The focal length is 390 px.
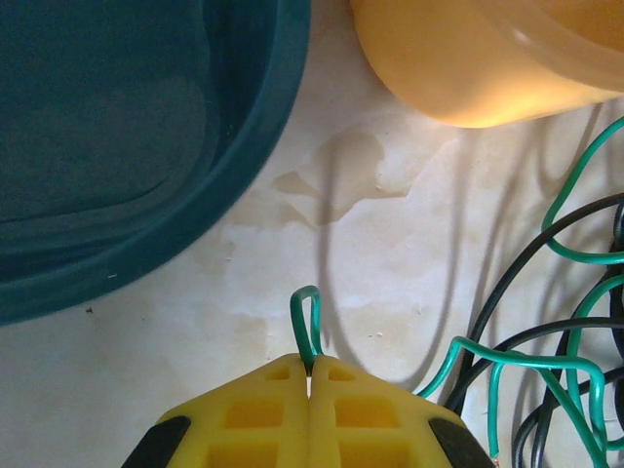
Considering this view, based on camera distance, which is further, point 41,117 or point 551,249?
point 551,249

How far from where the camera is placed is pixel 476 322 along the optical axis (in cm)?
13.5

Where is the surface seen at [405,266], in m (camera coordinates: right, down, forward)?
(0.034, 0.010, 0.132)

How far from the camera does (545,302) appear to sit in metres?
0.141

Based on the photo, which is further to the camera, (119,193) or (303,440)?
(119,193)

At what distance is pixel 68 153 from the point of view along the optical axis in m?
0.111

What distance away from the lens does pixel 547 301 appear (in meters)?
0.142

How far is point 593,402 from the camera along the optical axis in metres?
0.122

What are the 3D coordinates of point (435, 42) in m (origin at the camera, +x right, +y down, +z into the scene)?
(0.031, -0.047, 0.091)

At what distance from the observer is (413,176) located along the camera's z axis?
0.440 feet

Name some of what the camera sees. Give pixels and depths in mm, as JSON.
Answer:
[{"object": "table", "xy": [146, 321], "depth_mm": 115}, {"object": "orange tray", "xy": [458, 68], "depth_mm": 94}, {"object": "teal tray", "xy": [117, 145], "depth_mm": 114}]

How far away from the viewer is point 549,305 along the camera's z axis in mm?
142

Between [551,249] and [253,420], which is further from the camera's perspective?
[551,249]

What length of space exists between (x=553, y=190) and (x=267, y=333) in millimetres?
119

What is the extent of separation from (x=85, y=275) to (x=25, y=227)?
0.075 meters

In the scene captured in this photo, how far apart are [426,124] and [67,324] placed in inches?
5.23

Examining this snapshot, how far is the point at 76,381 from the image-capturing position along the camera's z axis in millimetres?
111

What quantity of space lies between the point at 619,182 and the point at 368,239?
108 millimetres
